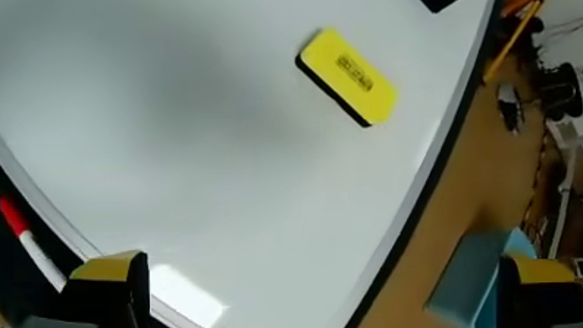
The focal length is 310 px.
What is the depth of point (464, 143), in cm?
157.9
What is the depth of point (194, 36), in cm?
27.3
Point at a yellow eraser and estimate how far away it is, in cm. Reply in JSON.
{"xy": [331, 59], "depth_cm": 30.6}
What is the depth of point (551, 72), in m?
1.470
